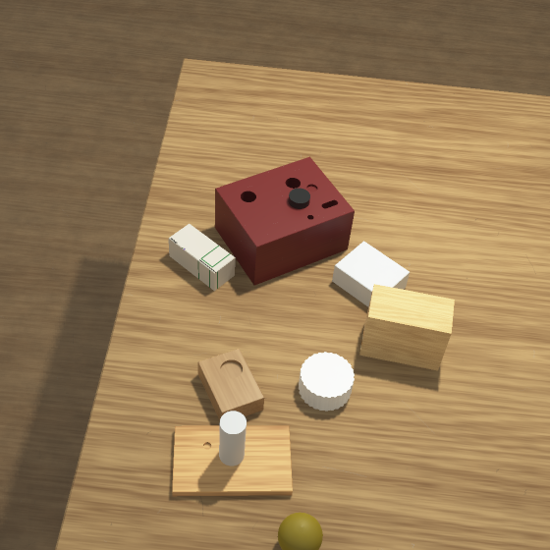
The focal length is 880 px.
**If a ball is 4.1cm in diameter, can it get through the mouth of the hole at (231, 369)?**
No.

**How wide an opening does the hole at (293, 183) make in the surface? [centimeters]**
1.9

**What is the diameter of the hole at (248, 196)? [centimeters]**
1.9

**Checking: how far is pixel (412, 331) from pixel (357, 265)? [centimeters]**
13.1

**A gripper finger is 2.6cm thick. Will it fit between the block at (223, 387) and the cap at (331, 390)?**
Yes.

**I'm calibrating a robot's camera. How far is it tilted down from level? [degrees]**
50

